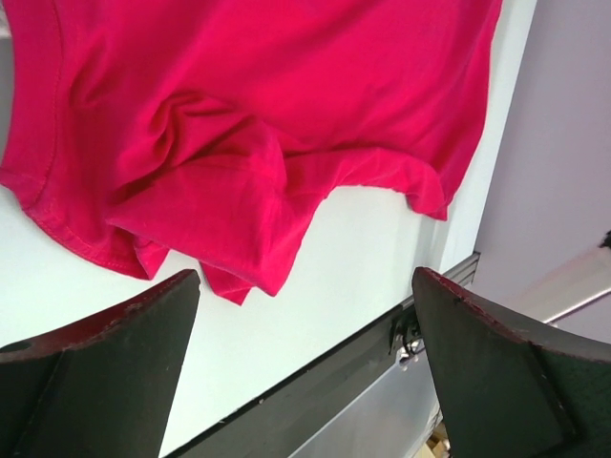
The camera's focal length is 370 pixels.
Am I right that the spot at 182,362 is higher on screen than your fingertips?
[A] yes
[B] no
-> B
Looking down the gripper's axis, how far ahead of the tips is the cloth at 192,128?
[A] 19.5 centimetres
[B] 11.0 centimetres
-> B
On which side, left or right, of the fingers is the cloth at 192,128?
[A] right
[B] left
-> B
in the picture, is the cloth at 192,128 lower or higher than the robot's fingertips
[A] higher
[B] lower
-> A
